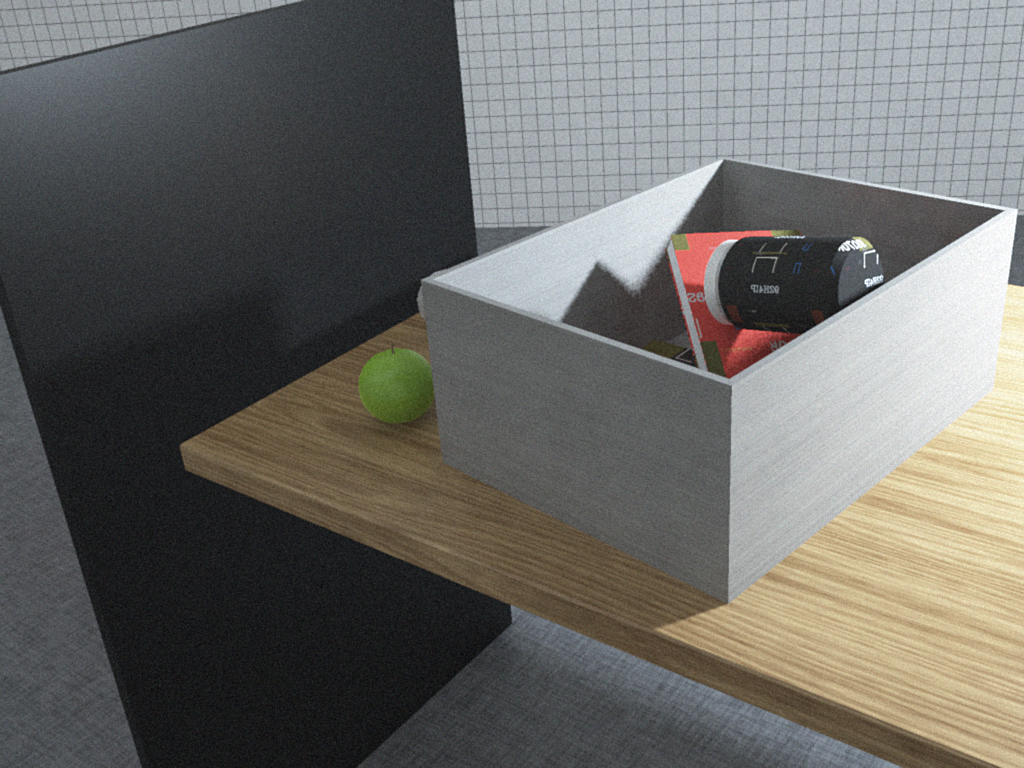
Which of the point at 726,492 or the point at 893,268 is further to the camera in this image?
the point at 893,268

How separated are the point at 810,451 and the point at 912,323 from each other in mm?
145

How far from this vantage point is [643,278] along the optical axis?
1.091 metres

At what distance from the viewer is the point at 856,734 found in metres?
0.685

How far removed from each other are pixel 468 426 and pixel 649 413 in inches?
8.20

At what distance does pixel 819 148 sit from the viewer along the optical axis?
3639mm

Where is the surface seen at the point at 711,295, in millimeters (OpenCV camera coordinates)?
(166, -74, 936)

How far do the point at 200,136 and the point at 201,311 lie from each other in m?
0.198

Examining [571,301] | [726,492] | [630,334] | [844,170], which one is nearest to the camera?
[726,492]

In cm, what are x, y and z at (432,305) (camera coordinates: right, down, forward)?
(-6.3, -6.3, 89.9)

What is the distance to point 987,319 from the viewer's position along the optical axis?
3.153ft

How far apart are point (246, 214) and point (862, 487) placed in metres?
0.786

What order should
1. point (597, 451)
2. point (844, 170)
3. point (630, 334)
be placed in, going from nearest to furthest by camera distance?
point (597, 451), point (630, 334), point (844, 170)

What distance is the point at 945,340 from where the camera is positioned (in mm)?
911

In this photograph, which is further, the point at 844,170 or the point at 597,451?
the point at 844,170

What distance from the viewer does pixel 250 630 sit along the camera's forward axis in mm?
1482

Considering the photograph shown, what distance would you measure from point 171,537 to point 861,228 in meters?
0.852

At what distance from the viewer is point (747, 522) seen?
764mm

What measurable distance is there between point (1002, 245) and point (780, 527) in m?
0.338

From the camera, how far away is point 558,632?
1.984 meters

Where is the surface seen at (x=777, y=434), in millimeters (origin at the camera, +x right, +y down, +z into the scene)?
(179, 34, 759)

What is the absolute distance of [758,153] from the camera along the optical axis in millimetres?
3674
